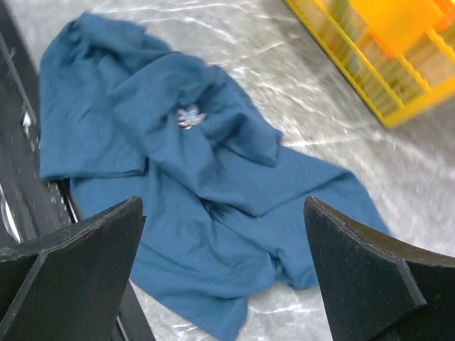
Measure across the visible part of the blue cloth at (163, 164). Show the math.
Physical span: about 50.2 cm
Edge pixels: (40, 64), (313, 285)
Span in the image = sqrt((313 - 40)^2 + (285 - 64)^2) = 351 px
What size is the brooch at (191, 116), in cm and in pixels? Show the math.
Physical span: about 3.6 cm
Edge pixels: (179, 121), (202, 113)
Span in the image = sqrt((202 - 179)^2 + (121 - 113)^2) = 24 px
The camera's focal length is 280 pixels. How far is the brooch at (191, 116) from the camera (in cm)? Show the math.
Distance from the camera = focal length * physical span / span in the image = 280 * 3.6 / 24 = 42.0 cm
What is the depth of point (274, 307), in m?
0.357
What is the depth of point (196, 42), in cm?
47.9
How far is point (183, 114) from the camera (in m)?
0.390
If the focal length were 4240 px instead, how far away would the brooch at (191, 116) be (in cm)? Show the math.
Distance from the camera = focal length * physical span / span in the image = 4240 * 3.6 / 24 = 636.0 cm
